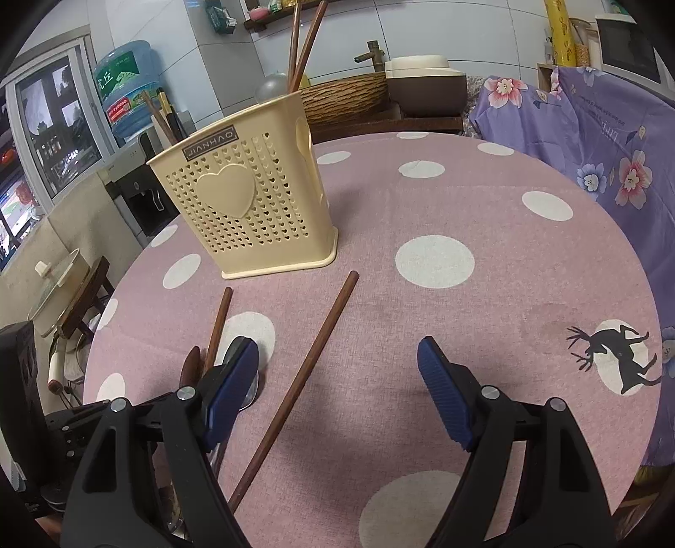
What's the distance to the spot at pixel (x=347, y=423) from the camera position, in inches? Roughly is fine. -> I'd say 5 in.
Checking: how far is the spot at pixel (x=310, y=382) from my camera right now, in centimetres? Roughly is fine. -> Depth: 16 cm.
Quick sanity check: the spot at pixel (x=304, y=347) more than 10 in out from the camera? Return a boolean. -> false
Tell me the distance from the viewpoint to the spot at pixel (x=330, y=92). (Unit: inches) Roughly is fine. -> Roughly 25 in.
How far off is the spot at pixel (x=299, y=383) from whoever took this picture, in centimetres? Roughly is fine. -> Somewhere near 16 cm.
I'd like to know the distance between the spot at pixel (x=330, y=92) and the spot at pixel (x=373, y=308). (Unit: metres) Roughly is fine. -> Approximately 0.72 m.
